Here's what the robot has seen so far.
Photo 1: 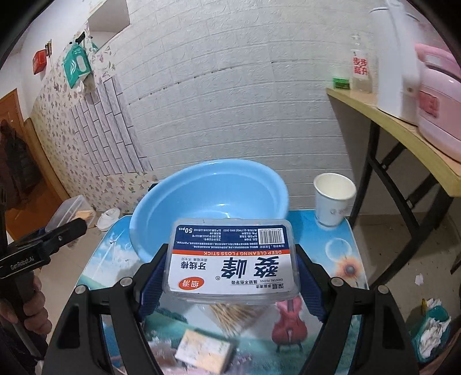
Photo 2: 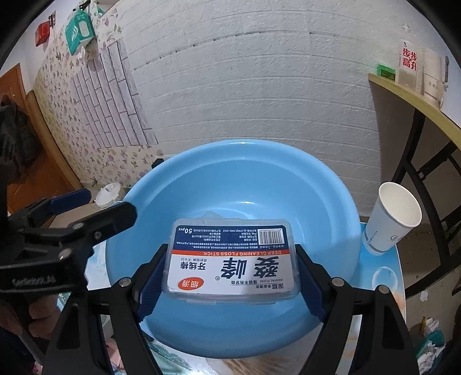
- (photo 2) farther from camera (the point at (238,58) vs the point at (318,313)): point at (238,58)
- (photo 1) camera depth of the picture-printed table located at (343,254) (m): 0.239
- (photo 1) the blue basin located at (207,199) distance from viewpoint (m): 0.381
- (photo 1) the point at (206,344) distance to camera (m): 0.156
